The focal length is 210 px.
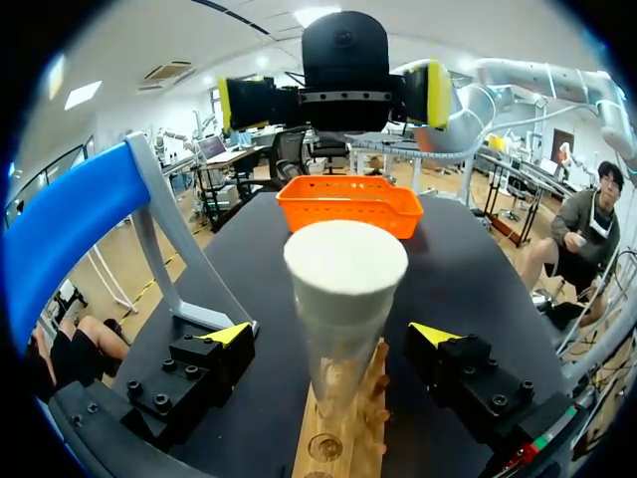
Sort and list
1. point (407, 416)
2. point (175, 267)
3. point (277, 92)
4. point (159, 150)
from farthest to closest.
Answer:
point (159, 150) > point (175, 267) > point (407, 416) > point (277, 92)

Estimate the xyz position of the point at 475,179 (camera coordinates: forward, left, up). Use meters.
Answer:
(3.351, -2.955, 1.395)

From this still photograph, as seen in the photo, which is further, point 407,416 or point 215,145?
point 215,145

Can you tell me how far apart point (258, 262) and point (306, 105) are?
1.017ft

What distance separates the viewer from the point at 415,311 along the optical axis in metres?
0.277

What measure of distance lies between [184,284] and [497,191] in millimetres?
2854

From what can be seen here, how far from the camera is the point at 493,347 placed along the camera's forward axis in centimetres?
20.3

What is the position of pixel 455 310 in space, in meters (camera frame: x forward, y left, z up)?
(0.268, -0.191, -0.092)

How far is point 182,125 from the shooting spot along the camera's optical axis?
371.0 cm

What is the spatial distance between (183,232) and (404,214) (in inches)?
13.86

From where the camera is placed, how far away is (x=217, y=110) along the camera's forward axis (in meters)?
4.609

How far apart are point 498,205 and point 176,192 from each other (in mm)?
6064

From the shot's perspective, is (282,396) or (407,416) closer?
(407,416)

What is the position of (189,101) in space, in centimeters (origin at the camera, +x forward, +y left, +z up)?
(367.9, 373.2, 397.0)

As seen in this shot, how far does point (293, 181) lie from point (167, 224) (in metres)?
0.349

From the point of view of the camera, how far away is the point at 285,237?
1.463 feet

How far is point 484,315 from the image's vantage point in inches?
9.84

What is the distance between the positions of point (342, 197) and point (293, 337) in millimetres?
366

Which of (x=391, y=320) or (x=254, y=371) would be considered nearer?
(x=254, y=371)

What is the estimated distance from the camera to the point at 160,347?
8.70 inches

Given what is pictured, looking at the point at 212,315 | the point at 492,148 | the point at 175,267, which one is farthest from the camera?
the point at 492,148

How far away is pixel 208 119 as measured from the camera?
2398 mm

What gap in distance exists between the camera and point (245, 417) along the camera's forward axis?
16.2 centimetres
